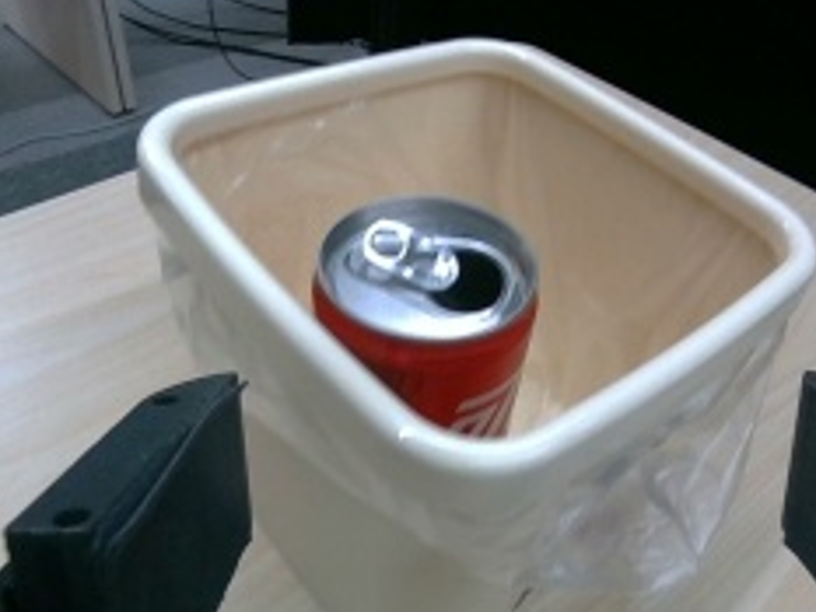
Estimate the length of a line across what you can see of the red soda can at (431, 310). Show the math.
Physical span ~ 5.4 cm
Endpoints: (312, 280), (529, 336)
Span in the image = sqrt((529 - 312)**2 + (336 - 280)**2) = 224 px
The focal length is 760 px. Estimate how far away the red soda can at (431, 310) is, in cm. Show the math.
Distance from the camera = focal length * physical span / span in the image = 760 * 5.4 / 224 = 18.3 cm
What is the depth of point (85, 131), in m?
1.546
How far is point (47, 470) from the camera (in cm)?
30.8
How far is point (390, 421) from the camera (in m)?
0.158
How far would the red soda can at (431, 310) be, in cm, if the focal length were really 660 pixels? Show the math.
Distance from the camera = focal length * physical span / span in the image = 660 * 5.4 / 224 = 15.9 cm
